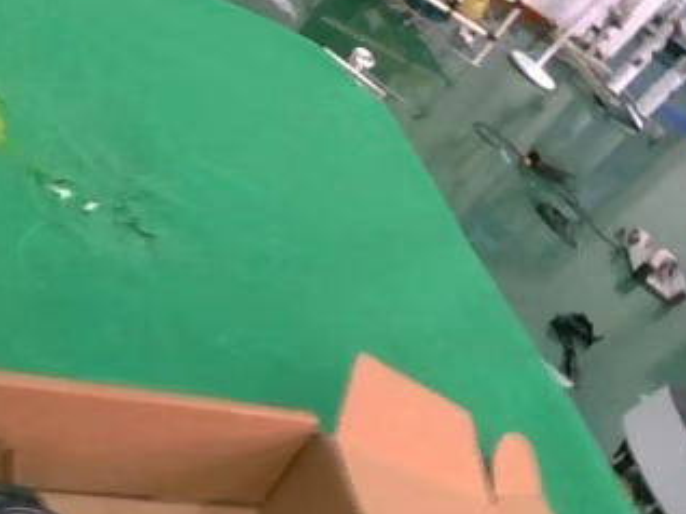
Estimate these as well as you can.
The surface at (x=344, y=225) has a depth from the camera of 62 cm.
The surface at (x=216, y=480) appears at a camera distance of 35 cm.
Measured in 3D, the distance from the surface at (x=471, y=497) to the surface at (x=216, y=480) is 18 cm.
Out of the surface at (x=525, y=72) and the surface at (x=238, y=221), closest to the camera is the surface at (x=238, y=221).
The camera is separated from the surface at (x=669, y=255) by 404 cm.
